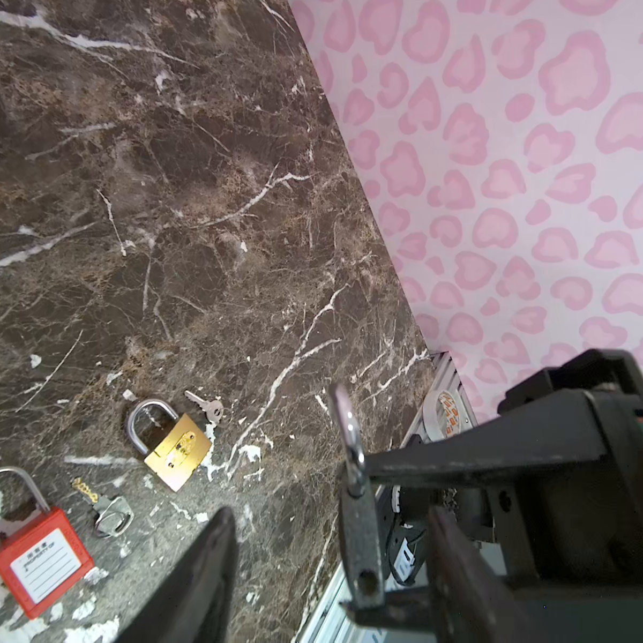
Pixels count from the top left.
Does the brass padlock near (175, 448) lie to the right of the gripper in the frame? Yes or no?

No

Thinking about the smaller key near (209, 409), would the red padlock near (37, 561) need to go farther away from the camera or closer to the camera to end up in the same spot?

farther

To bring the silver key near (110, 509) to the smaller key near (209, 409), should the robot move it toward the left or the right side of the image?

right

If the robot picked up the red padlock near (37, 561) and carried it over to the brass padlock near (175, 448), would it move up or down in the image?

up

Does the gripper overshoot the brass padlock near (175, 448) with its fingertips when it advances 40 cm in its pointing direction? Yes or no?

Yes

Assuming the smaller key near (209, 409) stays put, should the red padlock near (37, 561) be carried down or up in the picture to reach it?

up

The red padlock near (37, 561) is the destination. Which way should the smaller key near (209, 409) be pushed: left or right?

left

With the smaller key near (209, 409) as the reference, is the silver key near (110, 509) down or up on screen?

down

